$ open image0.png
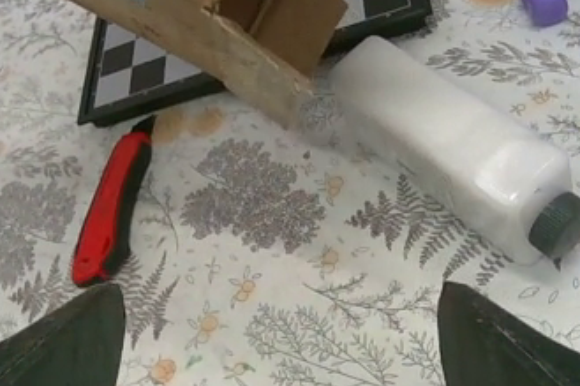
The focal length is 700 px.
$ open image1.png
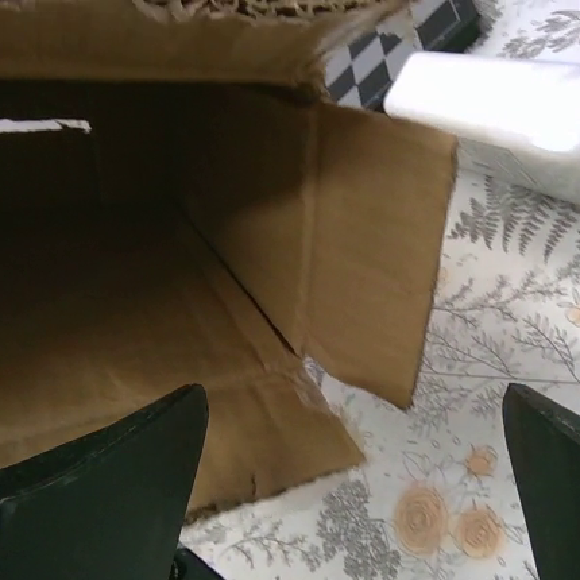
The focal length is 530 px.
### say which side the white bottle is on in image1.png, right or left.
right

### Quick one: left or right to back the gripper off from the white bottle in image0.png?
left

